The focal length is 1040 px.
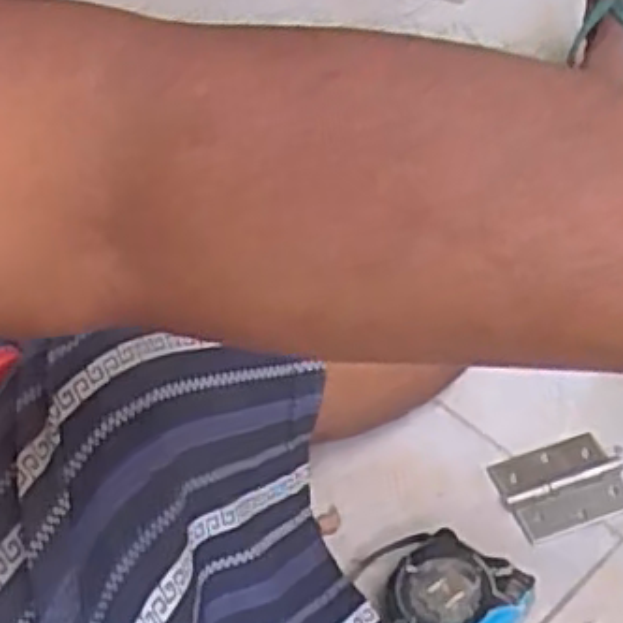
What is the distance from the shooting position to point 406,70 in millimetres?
256

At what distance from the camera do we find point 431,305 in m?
0.26

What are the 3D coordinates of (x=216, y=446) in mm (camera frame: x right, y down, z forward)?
(-49, 69, 532)

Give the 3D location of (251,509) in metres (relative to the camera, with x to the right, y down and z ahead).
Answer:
(-0.032, 0.104, 0.549)

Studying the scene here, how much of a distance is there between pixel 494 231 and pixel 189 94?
0.08 m

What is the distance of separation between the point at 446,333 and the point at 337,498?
418 millimetres

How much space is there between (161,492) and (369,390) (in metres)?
0.17

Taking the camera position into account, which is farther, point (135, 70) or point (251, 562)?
point (251, 562)

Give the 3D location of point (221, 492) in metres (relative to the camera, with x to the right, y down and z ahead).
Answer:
(-0.046, 0.093, 0.532)

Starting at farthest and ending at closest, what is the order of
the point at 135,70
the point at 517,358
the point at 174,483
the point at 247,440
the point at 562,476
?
the point at 562,476 > the point at 247,440 > the point at 174,483 > the point at 517,358 > the point at 135,70

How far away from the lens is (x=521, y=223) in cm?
25.2

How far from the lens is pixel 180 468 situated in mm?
508

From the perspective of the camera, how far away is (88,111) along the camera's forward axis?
0.24 m

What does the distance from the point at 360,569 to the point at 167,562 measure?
186 mm

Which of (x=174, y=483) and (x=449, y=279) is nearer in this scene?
(x=449, y=279)

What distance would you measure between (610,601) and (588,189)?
0.43m

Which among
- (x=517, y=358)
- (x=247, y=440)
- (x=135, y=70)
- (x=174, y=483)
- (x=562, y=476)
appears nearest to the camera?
(x=135, y=70)

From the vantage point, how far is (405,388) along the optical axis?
0.64 meters

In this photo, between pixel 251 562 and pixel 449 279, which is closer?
pixel 449 279

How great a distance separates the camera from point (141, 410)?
1.668 feet

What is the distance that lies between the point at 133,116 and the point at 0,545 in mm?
281

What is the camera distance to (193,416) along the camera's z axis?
52.7 cm

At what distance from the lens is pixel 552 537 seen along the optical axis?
0.65 metres
